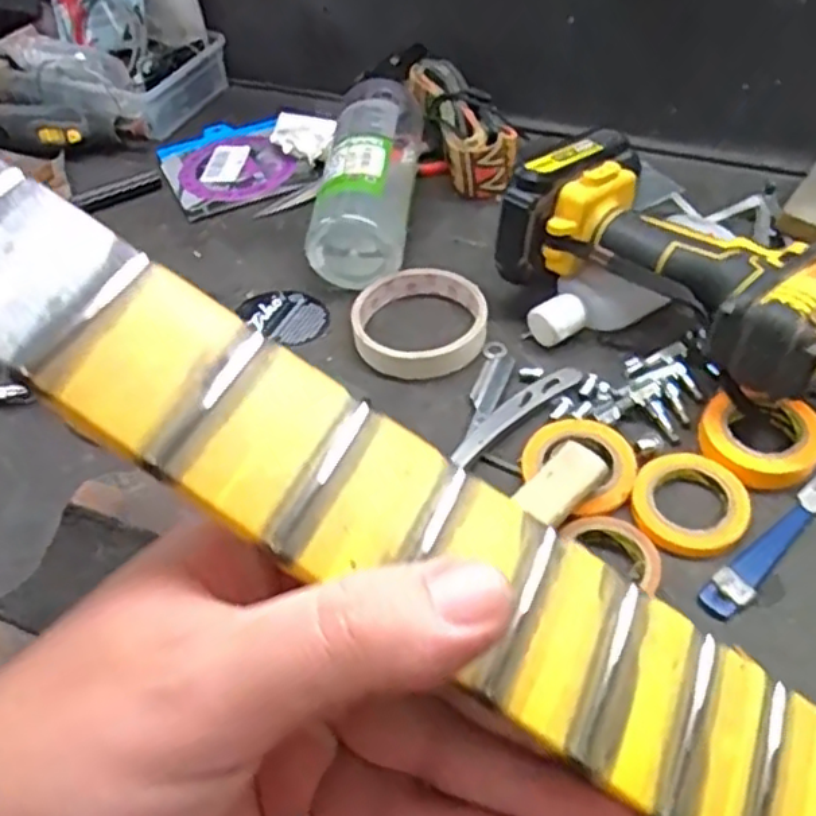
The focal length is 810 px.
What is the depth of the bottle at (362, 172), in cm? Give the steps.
Edges: (382, 79), (346, 290)
Actual size ≈ 15.6 cm
Apparent size = √((382 − 346)² + (290 − 79)²) = 214 px
Distance from the camera = focal length × actual size / apparent size = 810 × 15.6 / 214 = 59.0 cm
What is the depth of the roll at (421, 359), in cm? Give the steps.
Edges: (350, 324), (487, 324)
Actual size ≈ 8.7 cm
Apparent size = 487 − 350 = 137 px
Distance from the camera = focal length × actual size / apparent size = 810 × 8.7 / 137 = 51.4 cm
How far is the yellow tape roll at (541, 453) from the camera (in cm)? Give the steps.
Edges: (520, 466), (638, 466)
Actual size ≈ 6.3 cm
Apparent size = 638 − 520 = 118 px
Distance from the camera = focal length × actual size / apparent size = 810 × 6.3 / 118 = 43.2 cm
